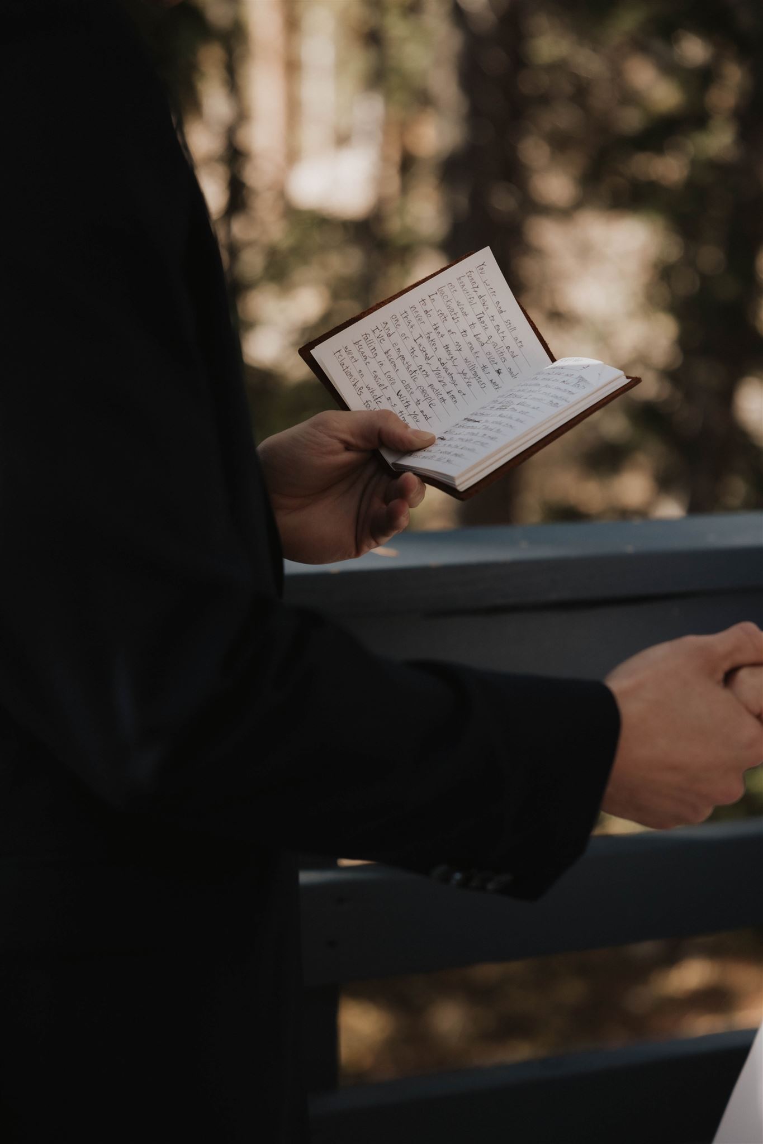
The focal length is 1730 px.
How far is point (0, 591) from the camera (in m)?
0.74
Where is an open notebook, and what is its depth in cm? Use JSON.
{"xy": [462, 375], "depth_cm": 103.7}
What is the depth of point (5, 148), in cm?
72.9
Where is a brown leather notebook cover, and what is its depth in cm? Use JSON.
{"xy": [501, 468], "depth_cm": 94.6}
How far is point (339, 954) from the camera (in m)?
1.17
